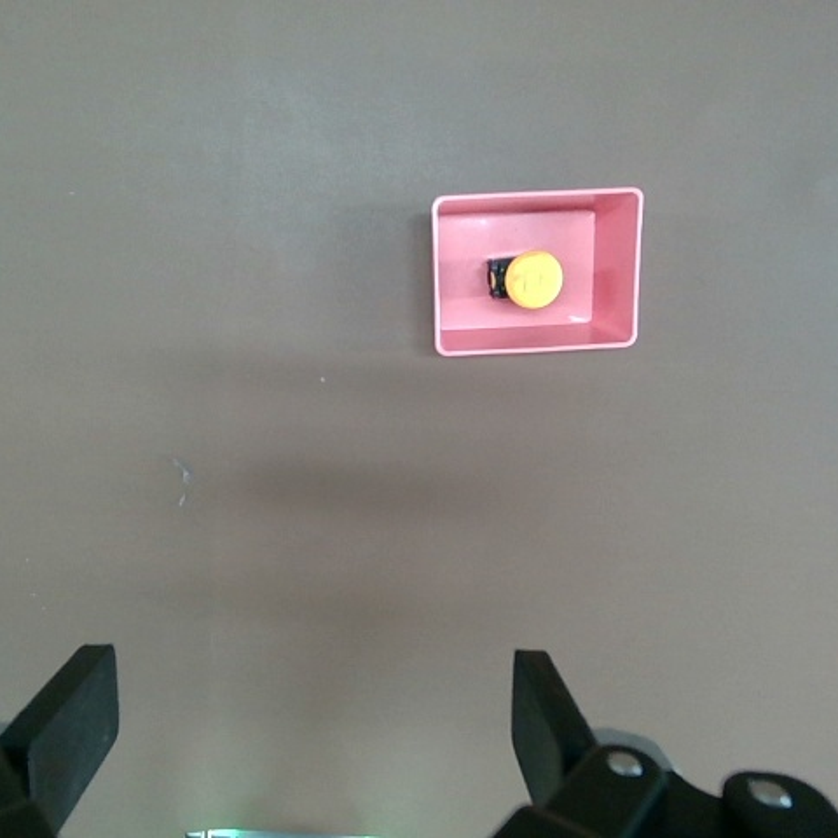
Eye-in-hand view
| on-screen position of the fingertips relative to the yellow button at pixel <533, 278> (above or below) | Below |
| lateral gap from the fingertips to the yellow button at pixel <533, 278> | Right 0.126 m |
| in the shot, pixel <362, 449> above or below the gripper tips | Above |
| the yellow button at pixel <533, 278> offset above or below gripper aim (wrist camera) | Up 0.122 m |
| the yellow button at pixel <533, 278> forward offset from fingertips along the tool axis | 0.305 m |
